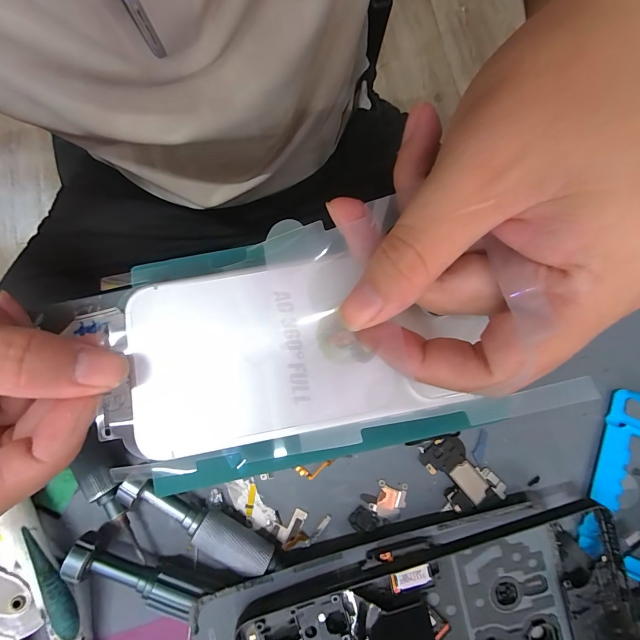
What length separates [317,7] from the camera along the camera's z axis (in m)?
0.20

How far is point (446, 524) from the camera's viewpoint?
0.15 metres

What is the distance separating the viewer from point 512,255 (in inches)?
4.50

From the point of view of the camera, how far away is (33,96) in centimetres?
23.2

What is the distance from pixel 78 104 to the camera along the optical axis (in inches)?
9.31

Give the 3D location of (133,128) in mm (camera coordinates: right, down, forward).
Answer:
(-145, -149, 258)

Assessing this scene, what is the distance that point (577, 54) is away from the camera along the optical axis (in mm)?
89

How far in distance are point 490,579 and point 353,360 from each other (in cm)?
12.0

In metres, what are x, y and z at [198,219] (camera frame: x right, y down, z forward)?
(-0.163, -0.135, 0.446)

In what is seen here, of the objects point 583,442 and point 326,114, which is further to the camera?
point 326,114

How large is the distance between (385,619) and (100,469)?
0.14 metres

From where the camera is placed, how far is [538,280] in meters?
0.10

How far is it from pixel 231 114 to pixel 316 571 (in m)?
0.29

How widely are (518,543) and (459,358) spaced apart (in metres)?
0.10

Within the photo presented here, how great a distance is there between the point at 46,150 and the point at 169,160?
990 mm

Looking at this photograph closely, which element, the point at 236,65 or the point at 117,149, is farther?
the point at 117,149

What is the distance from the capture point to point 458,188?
99mm

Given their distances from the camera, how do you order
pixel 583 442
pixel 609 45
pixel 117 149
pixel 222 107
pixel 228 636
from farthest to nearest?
pixel 117 149 → pixel 222 107 → pixel 583 442 → pixel 228 636 → pixel 609 45

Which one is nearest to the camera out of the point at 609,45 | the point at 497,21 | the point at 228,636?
the point at 609,45

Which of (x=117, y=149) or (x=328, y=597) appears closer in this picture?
(x=328, y=597)

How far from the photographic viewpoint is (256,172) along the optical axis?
0.35 meters

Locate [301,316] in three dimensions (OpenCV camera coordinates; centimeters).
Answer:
(-0.8, -0.2, 14.3)

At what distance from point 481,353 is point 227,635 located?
151 mm
